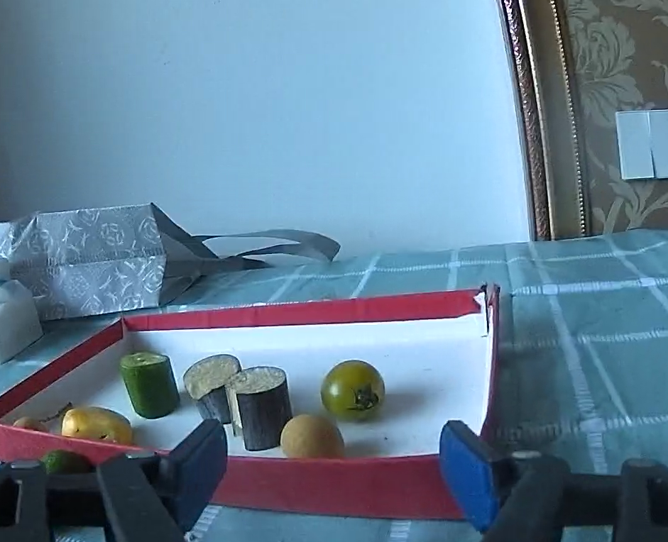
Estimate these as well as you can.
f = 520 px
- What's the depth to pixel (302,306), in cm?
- 40.1 cm.
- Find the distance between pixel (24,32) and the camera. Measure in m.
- 0.851 m.
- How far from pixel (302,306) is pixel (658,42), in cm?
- 57.9 cm.
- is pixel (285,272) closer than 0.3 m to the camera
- Nope.
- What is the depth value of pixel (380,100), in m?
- 0.748 m.
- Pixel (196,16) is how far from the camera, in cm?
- 77.5 cm.
